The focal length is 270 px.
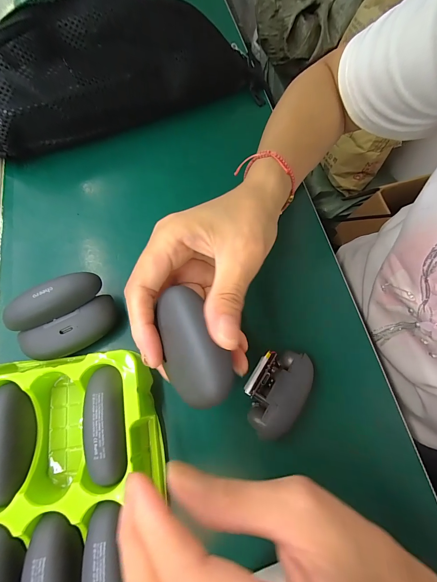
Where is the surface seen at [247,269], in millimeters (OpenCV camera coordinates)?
(16, -12, 149)

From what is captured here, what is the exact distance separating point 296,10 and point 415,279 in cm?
105.8

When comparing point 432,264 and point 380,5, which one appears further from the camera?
point 380,5

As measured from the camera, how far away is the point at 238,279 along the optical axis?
0.148 m

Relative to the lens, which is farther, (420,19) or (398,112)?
(398,112)

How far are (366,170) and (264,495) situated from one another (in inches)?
40.96

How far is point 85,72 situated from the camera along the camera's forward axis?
0.769 ft

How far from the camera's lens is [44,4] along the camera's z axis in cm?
21.5

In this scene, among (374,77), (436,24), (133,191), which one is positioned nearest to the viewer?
(436,24)

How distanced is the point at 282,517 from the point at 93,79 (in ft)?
1.134

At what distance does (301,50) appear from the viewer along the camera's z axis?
2.827 feet

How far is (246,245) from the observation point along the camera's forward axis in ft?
0.491

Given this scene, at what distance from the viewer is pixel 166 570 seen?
0.324ft

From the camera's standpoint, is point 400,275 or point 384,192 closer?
point 400,275

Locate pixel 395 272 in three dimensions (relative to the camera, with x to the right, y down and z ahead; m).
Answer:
(0.179, -0.020, 0.281)

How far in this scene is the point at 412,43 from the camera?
188 mm

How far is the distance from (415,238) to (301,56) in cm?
97.7

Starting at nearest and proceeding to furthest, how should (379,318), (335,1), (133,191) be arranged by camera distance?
(379,318)
(133,191)
(335,1)

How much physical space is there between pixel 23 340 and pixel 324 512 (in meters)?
0.203

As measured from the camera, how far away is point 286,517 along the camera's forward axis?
0.118 m

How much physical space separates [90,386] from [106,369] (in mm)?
13

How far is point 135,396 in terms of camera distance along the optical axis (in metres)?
0.174

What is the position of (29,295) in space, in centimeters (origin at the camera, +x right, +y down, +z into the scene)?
(-12.8, 0.3, 17.8)
